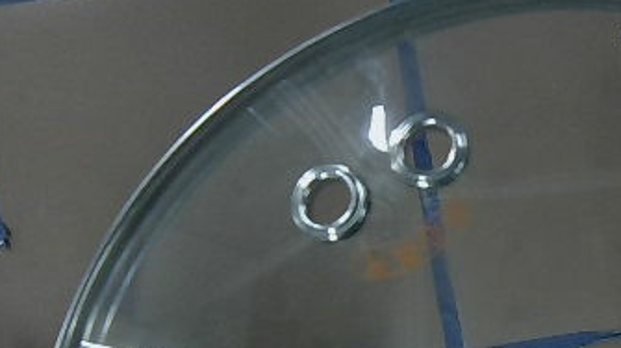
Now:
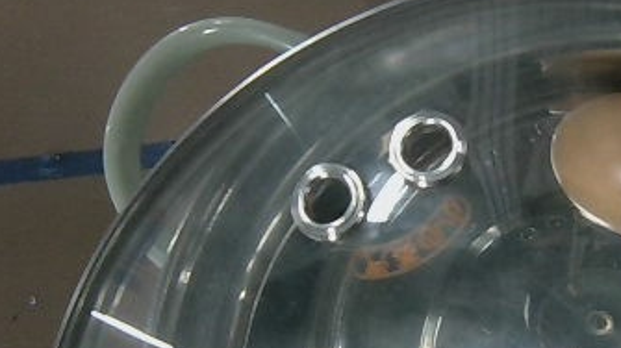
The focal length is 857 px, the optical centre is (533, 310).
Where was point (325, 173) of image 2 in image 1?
moved
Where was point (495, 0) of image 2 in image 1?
moved
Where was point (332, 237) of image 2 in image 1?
moved
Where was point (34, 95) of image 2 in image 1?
out of view
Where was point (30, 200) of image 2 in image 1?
out of view
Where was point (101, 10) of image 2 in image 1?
out of view
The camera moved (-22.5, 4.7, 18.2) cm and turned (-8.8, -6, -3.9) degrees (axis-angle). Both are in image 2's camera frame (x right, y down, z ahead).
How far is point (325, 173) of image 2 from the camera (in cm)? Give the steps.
Match in image 1: it moved, so can't triangulate
Depth ~ 21.6 cm
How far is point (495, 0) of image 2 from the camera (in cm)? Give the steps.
Match in image 1: it moved, so can't triangulate
Depth ~ 19.3 cm
